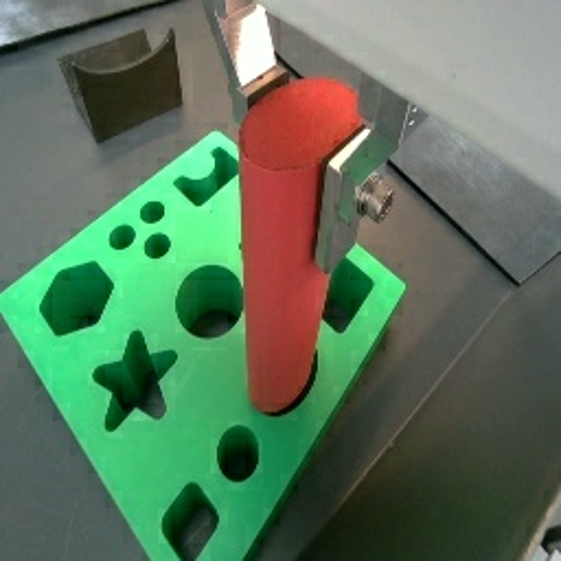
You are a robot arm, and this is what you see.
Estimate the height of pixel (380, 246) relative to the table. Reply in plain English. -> Its height is 0.0 centimetres.
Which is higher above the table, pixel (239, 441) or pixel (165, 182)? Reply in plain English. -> It's pixel (165, 182).
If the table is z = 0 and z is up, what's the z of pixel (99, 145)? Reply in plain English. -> Its height is 0.0 centimetres.
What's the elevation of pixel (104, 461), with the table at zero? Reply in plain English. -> Its height is 5.0 centimetres.
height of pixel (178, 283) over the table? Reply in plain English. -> It's 5.0 centimetres up.
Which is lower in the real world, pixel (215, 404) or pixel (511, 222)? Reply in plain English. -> It's pixel (511, 222).
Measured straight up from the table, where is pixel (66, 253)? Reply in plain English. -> It's 5.0 centimetres up.
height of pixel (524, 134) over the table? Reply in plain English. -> Its height is 23.5 centimetres.
